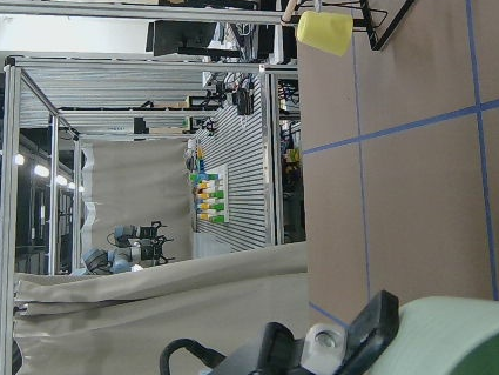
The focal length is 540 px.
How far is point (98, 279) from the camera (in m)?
1.91
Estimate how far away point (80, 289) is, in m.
1.87
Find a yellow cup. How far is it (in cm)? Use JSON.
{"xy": [323, 29], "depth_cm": 95.2}
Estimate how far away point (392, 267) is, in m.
0.98
